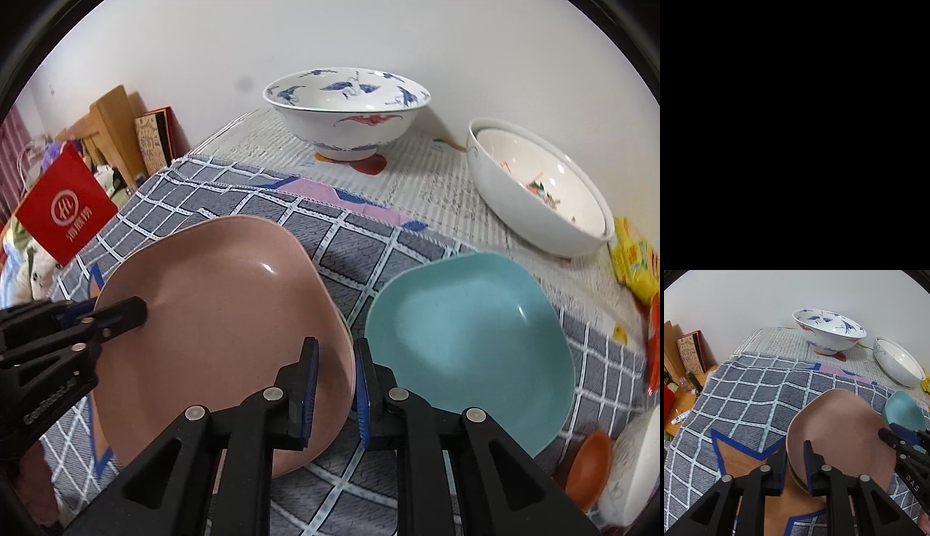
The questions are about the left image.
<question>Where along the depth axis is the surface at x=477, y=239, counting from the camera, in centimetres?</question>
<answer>About 20.3 centimetres</answer>
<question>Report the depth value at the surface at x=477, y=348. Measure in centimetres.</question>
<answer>About 15.1 centimetres</answer>
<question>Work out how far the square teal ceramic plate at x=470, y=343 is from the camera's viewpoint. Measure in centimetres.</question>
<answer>About 15.2 centimetres</answer>
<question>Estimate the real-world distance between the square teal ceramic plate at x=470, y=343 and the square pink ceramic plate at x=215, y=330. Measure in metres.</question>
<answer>About 0.164 metres</answer>
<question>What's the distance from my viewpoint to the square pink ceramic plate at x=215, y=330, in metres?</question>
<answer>About 0.136 metres</answer>
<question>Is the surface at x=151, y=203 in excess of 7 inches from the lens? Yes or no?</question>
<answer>Yes</answer>
